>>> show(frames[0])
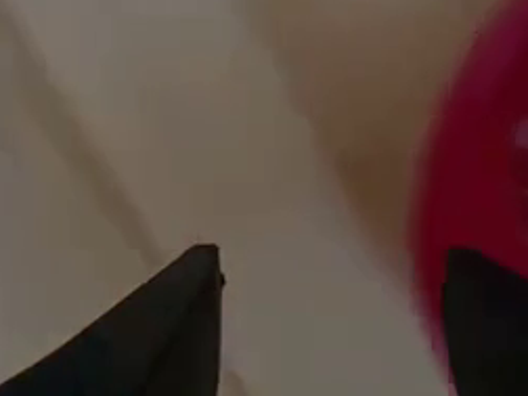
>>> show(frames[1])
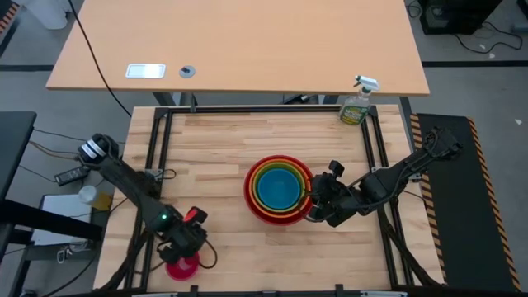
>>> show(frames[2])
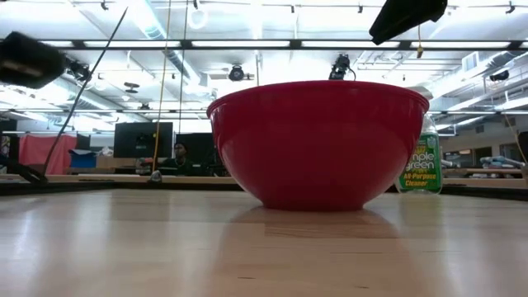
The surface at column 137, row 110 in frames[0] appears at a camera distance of 16.6 centimetres.
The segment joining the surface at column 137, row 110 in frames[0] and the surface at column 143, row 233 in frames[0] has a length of 3.1 centimetres.
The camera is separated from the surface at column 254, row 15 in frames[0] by 16.1 centimetres.
